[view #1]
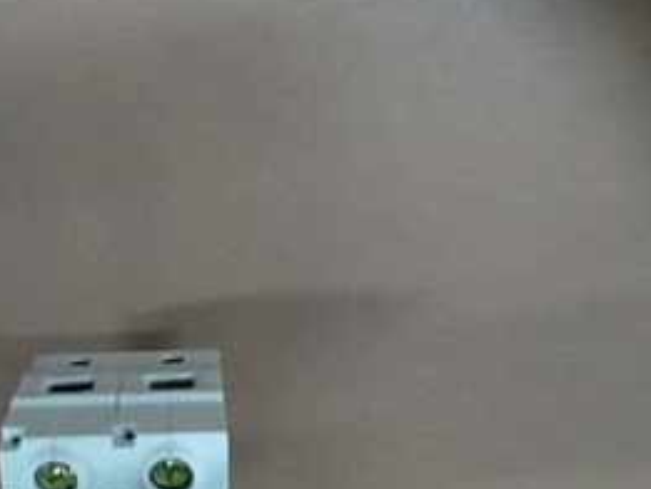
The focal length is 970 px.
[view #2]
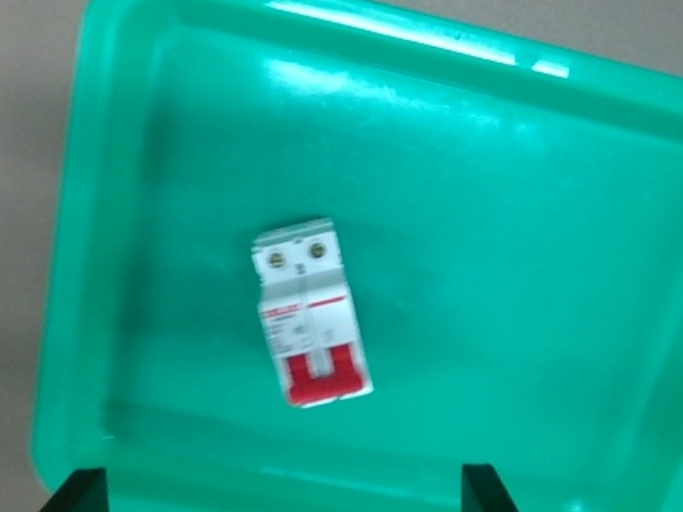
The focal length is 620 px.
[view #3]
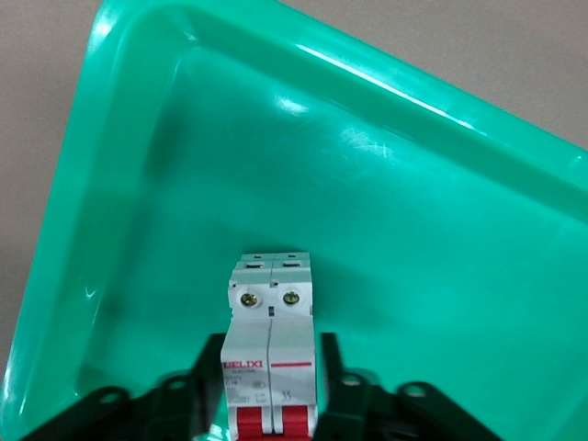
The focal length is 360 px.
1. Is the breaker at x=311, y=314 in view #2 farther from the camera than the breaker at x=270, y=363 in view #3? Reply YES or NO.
YES.
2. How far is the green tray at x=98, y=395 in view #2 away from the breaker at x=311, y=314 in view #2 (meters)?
0.138 meters.
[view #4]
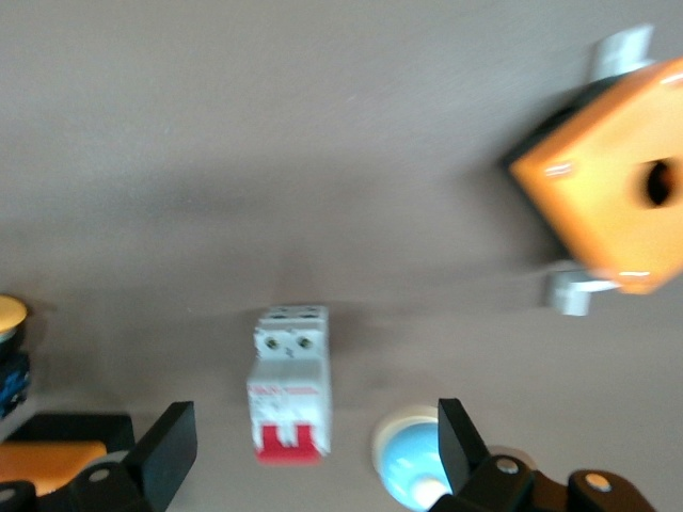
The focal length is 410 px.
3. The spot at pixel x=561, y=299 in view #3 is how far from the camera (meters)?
0.195 meters.
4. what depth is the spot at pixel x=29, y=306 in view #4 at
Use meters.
0.283 meters.
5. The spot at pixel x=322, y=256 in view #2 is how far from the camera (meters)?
0.273 meters.
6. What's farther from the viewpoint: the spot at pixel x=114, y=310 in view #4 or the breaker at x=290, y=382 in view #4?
The spot at pixel x=114, y=310 in view #4.
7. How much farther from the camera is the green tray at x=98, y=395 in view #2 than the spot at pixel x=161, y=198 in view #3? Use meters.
0.133 meters.
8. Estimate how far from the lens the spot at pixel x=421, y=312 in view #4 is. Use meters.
0.271 meters.
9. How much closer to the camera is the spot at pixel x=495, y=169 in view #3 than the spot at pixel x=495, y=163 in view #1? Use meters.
0.046 meters.
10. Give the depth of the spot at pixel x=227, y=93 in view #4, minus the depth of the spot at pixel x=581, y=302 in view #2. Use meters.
-0.079 meters.
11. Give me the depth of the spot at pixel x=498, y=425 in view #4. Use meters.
0.293 meters.
